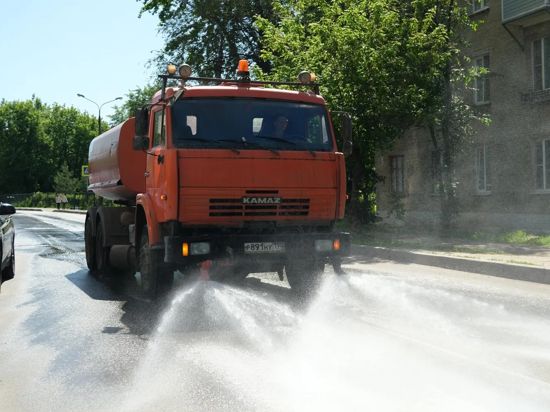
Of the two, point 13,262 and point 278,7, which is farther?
point 278,7

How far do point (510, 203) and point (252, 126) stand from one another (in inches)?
639

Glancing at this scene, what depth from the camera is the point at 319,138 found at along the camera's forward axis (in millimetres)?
8564

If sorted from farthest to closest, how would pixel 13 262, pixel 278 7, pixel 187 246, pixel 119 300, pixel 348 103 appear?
pixel 278 7, pixel 348 103, pixel 13 262, pixel 119 300, pixel 187 246

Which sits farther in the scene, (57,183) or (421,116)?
(57,183)

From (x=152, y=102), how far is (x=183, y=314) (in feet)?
9.78

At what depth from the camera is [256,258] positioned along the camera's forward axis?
25.9 feet

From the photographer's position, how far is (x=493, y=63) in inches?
922

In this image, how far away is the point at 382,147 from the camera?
1931cm

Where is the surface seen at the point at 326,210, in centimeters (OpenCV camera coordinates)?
(63, 6, 840)

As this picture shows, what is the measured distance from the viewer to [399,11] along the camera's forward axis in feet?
67.0

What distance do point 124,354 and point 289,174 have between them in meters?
3.11

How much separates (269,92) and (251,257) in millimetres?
2174

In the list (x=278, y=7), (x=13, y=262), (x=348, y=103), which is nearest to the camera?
(x=13, y=262)

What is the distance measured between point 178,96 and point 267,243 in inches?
81.5

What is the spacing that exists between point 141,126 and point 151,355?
368 cm

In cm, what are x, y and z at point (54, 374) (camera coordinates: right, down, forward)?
(-172, 131, 539)

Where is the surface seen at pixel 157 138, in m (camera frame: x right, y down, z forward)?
(-1.46, -0.84, 8.56)

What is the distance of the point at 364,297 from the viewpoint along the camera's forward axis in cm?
885

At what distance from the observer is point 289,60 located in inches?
812

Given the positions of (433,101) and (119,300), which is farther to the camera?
(433,101)

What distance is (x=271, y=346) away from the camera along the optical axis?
6009 millimetres

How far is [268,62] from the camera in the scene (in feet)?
106
